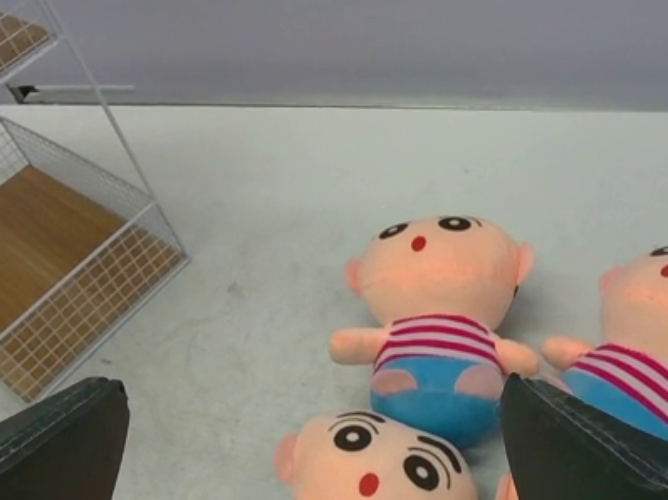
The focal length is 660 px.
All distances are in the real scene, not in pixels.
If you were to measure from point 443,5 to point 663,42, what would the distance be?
0.677ft

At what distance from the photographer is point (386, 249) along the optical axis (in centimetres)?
47.2

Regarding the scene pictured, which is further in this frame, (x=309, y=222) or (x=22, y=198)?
(x=22, y=198)

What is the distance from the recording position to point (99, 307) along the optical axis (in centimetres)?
59.1

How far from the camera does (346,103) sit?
768 mm

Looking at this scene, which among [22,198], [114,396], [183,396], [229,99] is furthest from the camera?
[229,99]

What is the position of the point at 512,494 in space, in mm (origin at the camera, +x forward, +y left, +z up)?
(355, -98, -134)

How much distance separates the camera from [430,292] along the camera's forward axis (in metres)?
0.444

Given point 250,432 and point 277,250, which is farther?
point 277,250

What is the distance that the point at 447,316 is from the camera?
1.445ft

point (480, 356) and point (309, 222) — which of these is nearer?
point (480, 356)

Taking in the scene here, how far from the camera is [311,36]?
0.741 m

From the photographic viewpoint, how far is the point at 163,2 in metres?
0.764

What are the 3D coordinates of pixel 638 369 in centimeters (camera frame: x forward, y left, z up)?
(38.6, -17.8, -7.0)

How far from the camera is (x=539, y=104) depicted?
696 mm

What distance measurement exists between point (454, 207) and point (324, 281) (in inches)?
5.38

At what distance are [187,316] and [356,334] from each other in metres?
0.200

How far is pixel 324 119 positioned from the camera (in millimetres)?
735

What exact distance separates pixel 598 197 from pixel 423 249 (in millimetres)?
212

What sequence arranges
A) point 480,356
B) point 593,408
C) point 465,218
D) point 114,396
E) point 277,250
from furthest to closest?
point 277,250 → point 465,218 → point 480,356 → point 114,396 → point 593,408

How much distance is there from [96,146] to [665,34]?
24.31 inches

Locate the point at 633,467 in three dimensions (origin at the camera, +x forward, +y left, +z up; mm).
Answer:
(89, -41, -30)

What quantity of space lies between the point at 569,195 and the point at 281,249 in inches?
10.27
